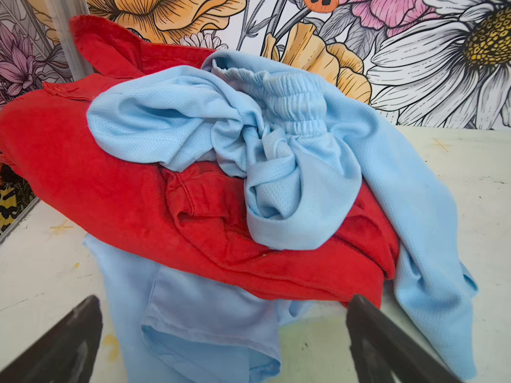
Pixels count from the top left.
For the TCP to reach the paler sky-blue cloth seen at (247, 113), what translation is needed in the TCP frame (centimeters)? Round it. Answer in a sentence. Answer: Along the gripper's own axes, the paler sky-blue cloth seen at (247, 113) is offset from the fingertips by 2 cm to the right, 4 cm up and 12 cm forward.
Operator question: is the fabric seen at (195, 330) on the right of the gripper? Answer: no
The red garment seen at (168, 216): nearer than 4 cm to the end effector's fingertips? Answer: no
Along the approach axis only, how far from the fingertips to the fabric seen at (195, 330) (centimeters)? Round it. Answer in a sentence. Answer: The axial distance from the jaws to the fabric seen at (195, 330) is 4 cm.
